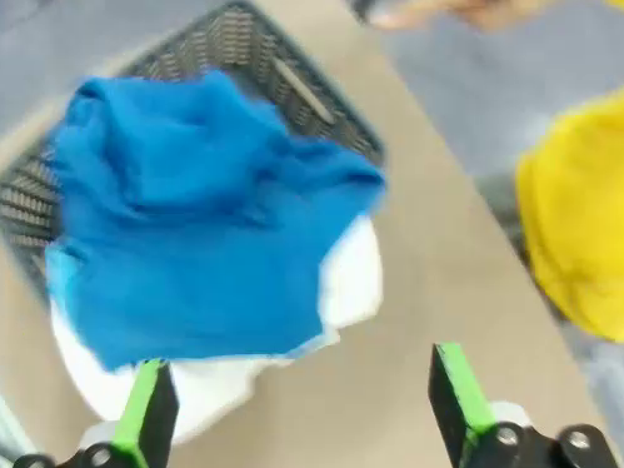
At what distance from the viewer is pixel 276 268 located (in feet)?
1.006

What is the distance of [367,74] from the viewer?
1.732 feet

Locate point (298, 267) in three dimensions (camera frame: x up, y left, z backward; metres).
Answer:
(-0.023, 0.009, -0.311)

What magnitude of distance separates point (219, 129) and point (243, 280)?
0.101m

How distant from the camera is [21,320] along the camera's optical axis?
1.426ft

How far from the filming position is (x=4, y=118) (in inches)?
50.91

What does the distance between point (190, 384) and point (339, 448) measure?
212mm

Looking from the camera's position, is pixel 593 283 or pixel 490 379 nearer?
pixel 490 379

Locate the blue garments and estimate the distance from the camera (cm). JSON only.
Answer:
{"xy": [194, 223], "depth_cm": 30.8}

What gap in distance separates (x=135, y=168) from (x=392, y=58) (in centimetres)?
142.0

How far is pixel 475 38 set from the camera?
1.591 meters

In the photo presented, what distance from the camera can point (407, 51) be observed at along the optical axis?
153.1cm

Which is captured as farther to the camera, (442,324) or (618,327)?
(618,327)

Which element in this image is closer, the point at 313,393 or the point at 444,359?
the point at 444,359

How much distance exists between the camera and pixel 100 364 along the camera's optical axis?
0.316 metres

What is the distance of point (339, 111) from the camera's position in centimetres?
40.6

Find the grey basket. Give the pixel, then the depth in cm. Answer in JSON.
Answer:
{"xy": [264, 54], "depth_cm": 47.3}

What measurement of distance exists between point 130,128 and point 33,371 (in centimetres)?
33.1

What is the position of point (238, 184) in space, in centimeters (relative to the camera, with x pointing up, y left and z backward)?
(3.3, 4.9, -30.0)
